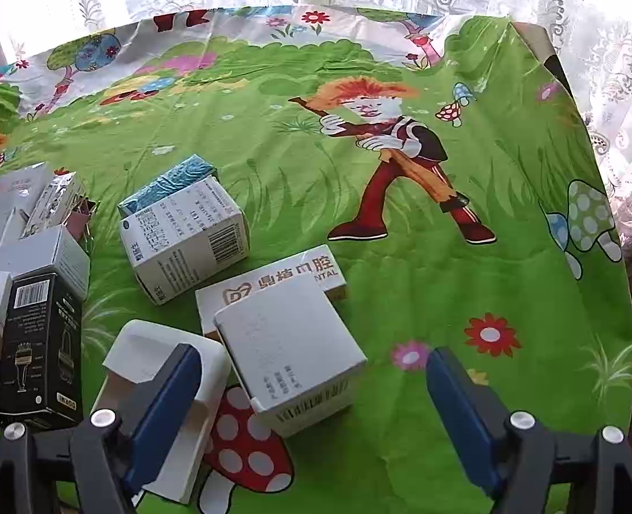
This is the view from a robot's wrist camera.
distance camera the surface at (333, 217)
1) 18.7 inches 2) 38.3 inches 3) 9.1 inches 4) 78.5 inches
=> 3) 9.1 inches
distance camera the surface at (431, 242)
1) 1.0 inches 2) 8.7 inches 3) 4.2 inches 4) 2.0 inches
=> 2) 8.7 inches
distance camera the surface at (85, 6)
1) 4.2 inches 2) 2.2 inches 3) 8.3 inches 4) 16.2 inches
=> 4) 16.2 inches
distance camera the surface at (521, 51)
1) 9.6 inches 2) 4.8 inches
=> 1) 9.6 inches
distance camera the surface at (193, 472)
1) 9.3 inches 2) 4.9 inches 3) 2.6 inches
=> 2) 4.9 inches
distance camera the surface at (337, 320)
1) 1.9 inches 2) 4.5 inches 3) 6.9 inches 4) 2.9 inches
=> 2) 4.5 inches
